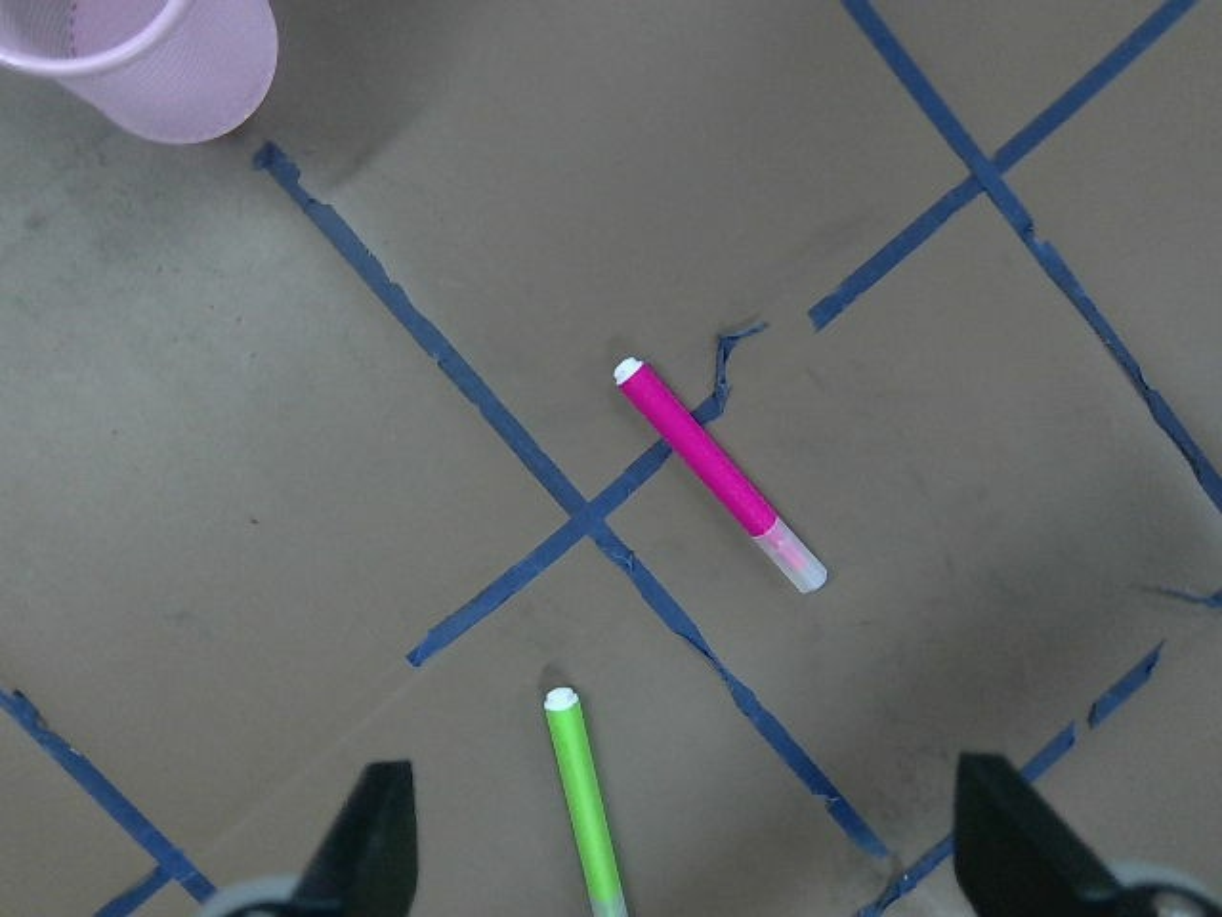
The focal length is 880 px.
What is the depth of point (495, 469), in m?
0.391
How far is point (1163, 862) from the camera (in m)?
0.442
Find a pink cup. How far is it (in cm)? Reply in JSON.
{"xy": [176, 71], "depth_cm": 29.9}
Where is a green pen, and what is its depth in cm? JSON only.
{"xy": [562, 707], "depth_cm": 39.1}
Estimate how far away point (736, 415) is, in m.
0.400
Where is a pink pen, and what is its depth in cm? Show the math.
Location: (638, 381)
Edges: (620, 362), (820, 586)
Span in the image = √((820 − 620)² + (586 − 362)²) = 300 px
True span ≈ 13.7 cm
Distance = focal length × true span / span in the image = 880 × 13.7 / 300 = 40.2 cm
